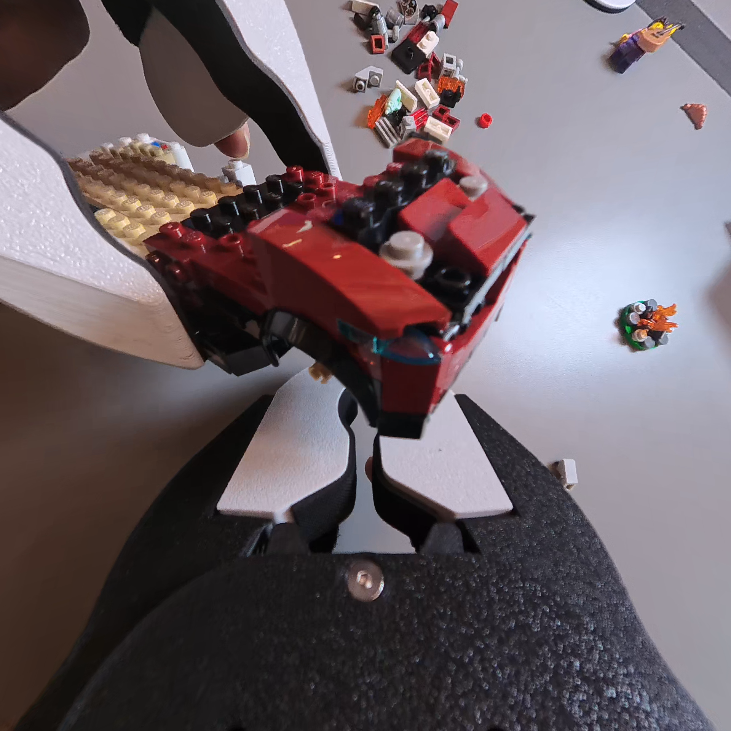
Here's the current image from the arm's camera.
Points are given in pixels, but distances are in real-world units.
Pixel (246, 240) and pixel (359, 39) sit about 0.211 metres from each other.
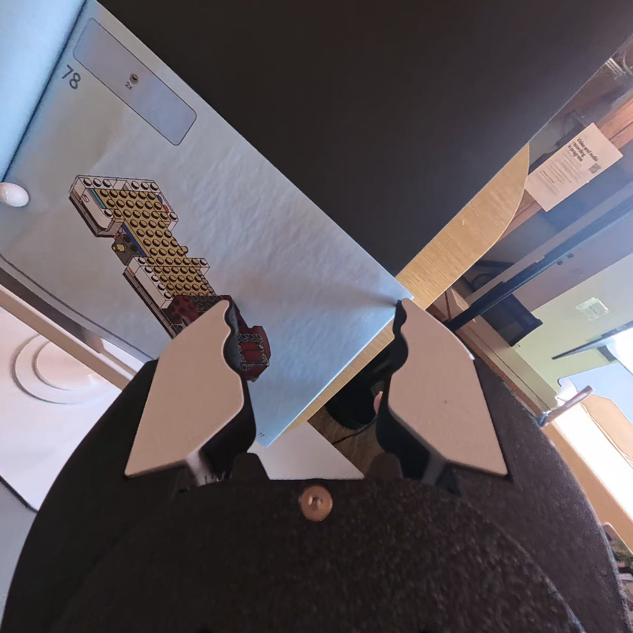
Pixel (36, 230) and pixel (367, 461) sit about 1.590 metres from each other.
